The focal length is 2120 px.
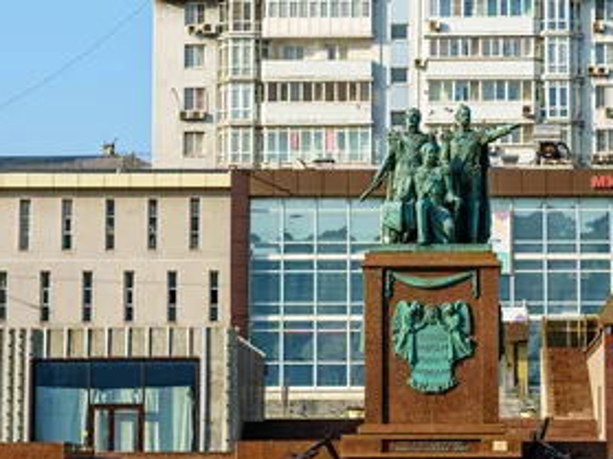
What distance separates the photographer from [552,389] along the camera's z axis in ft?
237

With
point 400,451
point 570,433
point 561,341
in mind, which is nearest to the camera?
point 400,451

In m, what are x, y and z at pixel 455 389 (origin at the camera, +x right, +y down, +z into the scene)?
(2.89, 3.10, 40.90)

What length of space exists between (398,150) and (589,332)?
33.8m

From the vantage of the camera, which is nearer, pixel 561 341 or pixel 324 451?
pixel 324 451

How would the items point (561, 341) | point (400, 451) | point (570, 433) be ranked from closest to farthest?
point (400, 451)
point (570, 433)
point (561, 341)

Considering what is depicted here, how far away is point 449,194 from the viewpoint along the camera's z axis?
42529mm

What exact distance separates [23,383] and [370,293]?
26.2 metres

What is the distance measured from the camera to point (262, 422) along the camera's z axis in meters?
70.2

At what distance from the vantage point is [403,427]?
4087cm

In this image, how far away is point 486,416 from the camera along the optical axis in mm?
40788

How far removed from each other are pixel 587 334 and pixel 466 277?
35965 mm

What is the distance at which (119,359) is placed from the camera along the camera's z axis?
6579cm

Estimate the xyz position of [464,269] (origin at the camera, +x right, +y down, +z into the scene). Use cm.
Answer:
(307, 77, 4109)

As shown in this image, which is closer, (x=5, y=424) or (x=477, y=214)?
(x=477, y=214)

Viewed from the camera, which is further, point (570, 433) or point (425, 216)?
point (570, 433)

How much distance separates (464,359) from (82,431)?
2696cm

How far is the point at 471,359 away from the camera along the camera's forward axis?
40.9 metres

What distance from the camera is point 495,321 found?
40779mm

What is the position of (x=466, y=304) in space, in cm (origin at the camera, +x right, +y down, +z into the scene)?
(311, 145, 4096)

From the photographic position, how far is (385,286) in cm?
4139

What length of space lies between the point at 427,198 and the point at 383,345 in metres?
3.23

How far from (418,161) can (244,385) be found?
2861 cm
